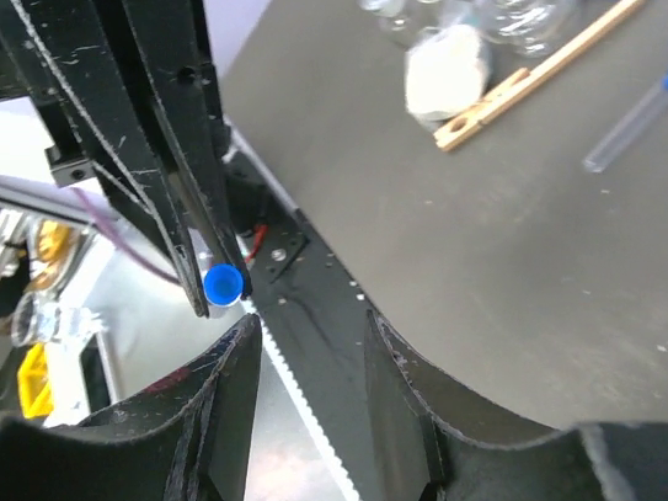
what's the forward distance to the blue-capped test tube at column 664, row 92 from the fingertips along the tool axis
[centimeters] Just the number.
21.5
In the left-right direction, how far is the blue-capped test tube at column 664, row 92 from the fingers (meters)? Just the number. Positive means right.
0.238
